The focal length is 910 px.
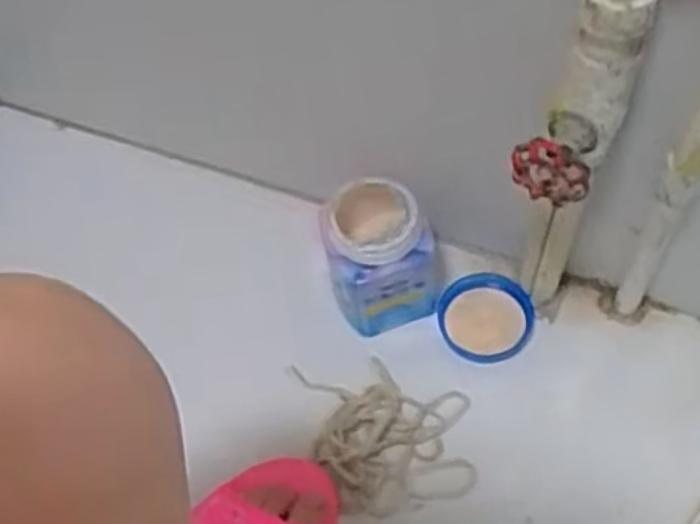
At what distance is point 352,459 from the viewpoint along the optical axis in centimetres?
69.7

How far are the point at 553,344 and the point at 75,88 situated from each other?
50.3 centimetres

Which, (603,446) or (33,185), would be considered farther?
(33,185)

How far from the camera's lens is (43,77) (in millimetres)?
884

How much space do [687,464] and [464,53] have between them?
1.263 feet

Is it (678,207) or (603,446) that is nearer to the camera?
(678,207)

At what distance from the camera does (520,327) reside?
0.764 m

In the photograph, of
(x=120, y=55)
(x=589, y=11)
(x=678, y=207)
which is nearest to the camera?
(x=589, y=11)

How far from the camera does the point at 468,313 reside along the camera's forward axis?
0.785 m

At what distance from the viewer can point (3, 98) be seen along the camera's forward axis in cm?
90.6

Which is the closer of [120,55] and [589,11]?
[589,11]

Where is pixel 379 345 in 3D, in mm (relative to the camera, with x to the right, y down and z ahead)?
(26, 73, 774)

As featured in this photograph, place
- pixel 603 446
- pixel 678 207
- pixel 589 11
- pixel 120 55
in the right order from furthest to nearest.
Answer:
pixel 120 55
pixel 603 446
pixel 678 207
pixel 589 11

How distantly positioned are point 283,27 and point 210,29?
0.203ft

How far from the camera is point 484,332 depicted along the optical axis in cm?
77.9

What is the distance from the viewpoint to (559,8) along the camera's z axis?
0.731 m

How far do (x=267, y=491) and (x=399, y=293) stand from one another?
0.185m

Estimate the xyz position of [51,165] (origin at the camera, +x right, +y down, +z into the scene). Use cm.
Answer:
(-27.9, -8.8, 89.2)

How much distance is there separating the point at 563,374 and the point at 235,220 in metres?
0.339

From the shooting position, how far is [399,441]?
714 mm

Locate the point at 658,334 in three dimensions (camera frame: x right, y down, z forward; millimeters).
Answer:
(255, 61, 739)

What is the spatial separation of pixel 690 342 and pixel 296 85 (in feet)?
1.380

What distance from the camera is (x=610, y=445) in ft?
2.266
